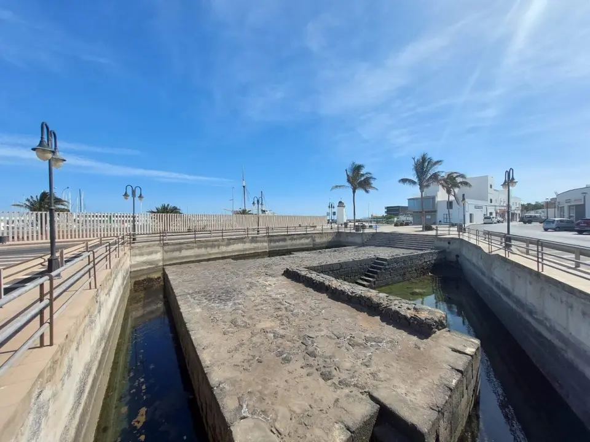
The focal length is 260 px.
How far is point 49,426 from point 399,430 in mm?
3935

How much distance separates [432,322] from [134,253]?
1624 cm

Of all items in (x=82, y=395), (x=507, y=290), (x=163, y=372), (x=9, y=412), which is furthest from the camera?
(x=507, y=290)

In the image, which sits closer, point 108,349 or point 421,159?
point 108,349

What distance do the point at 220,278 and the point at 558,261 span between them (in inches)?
481

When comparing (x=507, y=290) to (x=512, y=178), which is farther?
(x=512, y=178)

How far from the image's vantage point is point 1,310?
15.2 feet

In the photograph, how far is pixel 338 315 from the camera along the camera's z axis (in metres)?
6.71

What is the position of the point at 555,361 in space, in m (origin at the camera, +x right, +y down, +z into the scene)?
(5.73, 3.10, 5.80)

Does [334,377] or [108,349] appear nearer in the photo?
[334,377]

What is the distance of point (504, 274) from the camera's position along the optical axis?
9.48 meters

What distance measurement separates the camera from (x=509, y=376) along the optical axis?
20.2 feet

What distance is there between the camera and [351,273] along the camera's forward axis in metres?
14.6

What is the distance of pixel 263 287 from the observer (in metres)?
9.46

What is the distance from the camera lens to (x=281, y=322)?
245 inches

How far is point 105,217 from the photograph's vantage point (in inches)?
830

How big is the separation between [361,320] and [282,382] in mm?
3067

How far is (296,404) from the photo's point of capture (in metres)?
3.52

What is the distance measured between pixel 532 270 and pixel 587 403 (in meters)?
3.42

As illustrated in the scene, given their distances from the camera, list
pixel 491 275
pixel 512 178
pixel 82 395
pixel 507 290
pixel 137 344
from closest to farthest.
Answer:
pixel 82 395
pixel 137 344
pixel 507 290
pixel 491 275
pixel 512 178

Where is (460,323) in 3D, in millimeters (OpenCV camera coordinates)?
(5869, 3639, 9383)

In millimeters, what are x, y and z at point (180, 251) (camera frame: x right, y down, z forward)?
(-7956, 2112, 18312)

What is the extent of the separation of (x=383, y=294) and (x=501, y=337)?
413cm
